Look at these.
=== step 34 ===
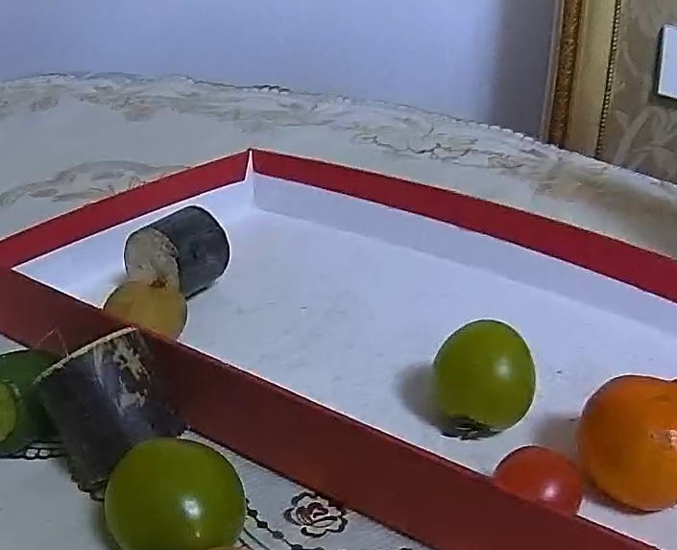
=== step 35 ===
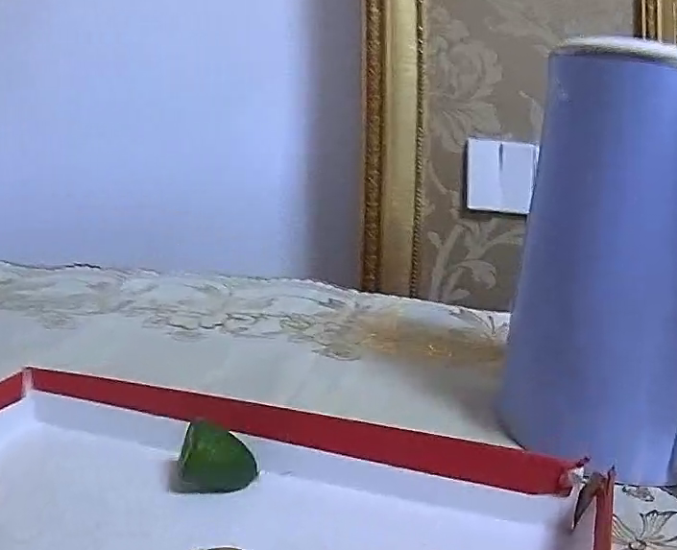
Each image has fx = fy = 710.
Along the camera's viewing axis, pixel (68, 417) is 38.6 centimeters out.
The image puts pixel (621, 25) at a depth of 85.6 centimeters.
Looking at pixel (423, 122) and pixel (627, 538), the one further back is pixel (423, 122).
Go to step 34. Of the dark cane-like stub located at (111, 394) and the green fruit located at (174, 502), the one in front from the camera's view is the green fruit.
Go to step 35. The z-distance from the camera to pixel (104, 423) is 37.9 centimeters.
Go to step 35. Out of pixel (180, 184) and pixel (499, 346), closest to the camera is pixel (499, 346).
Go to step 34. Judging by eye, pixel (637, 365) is 28.1 centimeters from the camera.
